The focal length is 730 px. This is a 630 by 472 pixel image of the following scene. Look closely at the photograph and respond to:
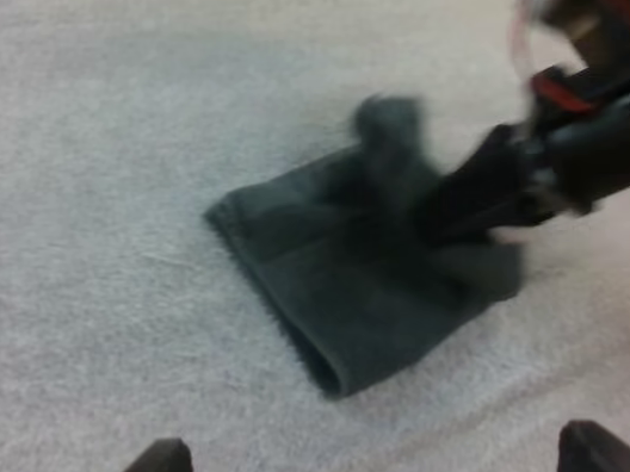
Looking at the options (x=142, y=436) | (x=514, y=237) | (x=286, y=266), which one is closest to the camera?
(x=142, y=436)

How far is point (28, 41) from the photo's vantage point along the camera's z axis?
1.359 feet

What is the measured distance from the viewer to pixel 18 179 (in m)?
0.368

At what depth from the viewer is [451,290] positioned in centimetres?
43.5

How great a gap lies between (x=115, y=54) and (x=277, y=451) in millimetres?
248

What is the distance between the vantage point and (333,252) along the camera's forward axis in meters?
0.419

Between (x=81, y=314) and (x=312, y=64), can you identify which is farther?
(x=312, y=64)

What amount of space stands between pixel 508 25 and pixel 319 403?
0.418 metres

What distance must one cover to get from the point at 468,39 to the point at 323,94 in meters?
0.175

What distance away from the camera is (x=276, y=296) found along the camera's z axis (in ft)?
1.291

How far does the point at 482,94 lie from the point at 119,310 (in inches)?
13.72

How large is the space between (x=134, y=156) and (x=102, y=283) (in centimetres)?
8.1

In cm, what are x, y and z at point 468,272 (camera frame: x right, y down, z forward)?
(8.8, 2.1, 41.2)

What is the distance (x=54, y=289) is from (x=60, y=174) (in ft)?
0.216

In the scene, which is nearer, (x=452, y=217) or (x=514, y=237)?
(x=452, y=217)

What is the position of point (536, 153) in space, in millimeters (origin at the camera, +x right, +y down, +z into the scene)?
(96, -36, 314)

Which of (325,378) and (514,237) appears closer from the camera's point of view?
(325,378)

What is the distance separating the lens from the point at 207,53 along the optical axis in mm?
469

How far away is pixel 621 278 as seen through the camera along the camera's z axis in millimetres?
535

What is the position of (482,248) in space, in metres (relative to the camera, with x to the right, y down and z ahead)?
(0.093, 0.007, 0.401)

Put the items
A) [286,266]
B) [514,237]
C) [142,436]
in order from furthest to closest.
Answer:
[514,237] > [286,266] > [142,436]

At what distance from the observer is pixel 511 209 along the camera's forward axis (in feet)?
1.117

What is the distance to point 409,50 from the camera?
0.564 meters
